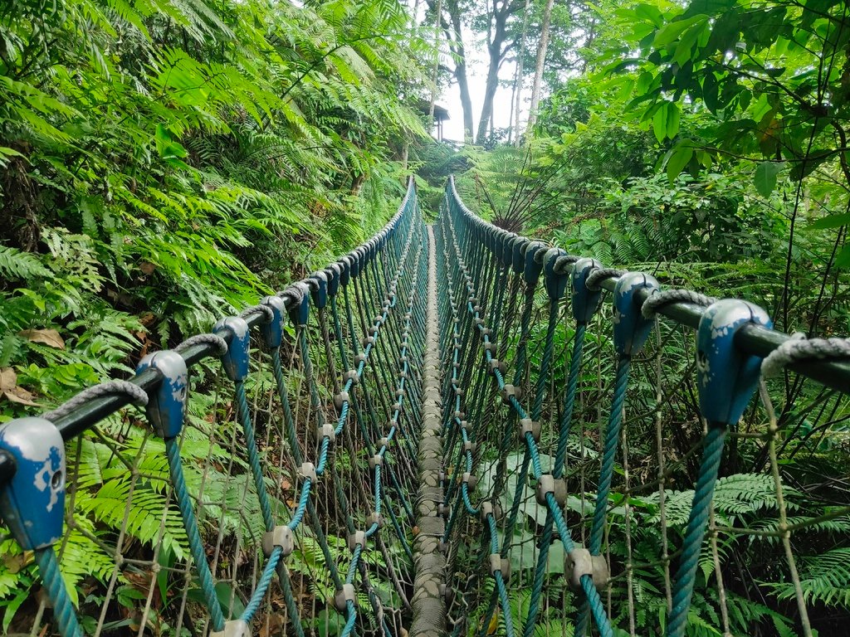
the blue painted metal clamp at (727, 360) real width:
5.5 cm
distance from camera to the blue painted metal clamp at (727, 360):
49.6 cm
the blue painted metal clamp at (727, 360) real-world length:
10.5 cm
